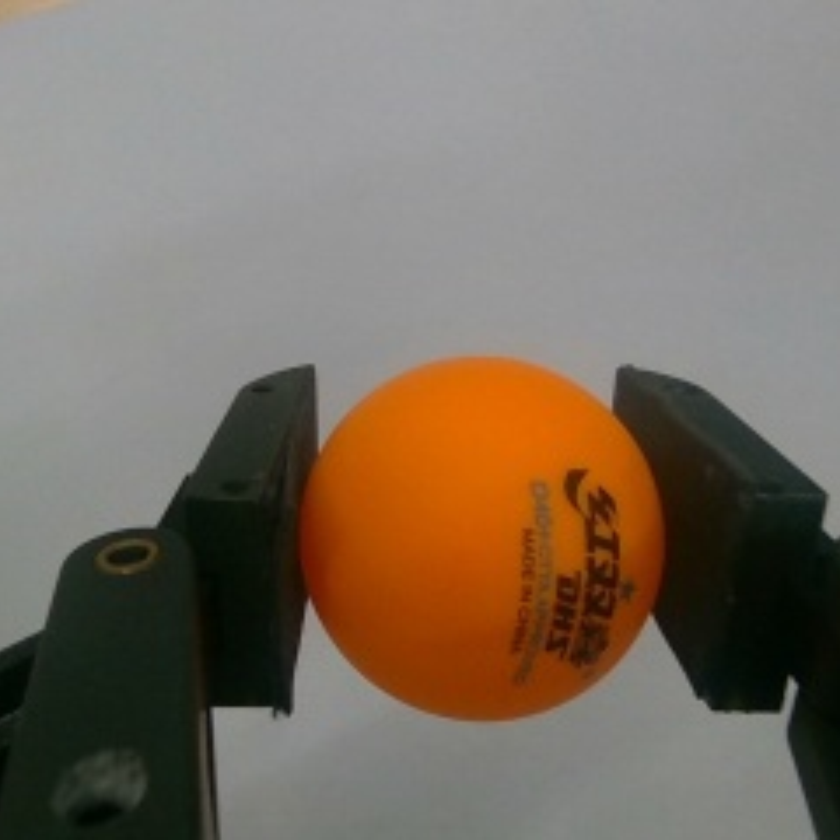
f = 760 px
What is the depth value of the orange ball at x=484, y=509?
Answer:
81 millimeters
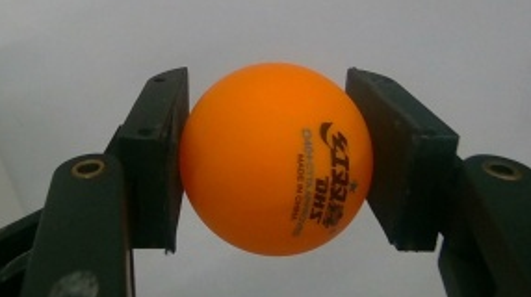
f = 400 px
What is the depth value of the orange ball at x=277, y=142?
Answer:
80 millimeters
